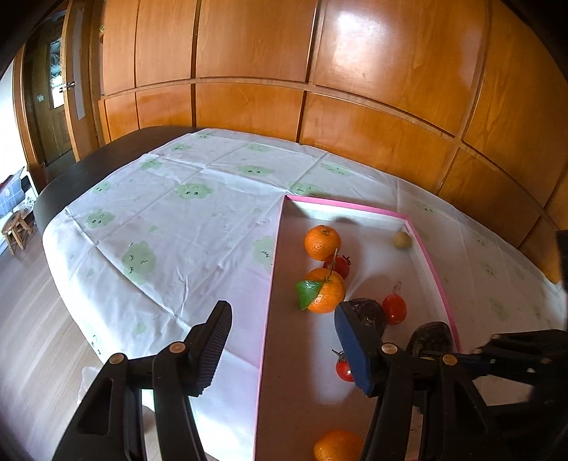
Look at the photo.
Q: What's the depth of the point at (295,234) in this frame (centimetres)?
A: I'd say 26.4 centimetres.
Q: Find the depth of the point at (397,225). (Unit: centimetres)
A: I'd estimate 28.4 centimetres.
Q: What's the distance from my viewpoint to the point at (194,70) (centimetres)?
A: The depth is 46.3 centimetres.
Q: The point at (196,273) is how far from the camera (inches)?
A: Maybe 8.3 inches.
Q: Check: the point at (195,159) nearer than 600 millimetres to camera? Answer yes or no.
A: yes
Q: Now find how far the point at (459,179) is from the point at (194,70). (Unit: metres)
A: Approximately 0.805 metres.
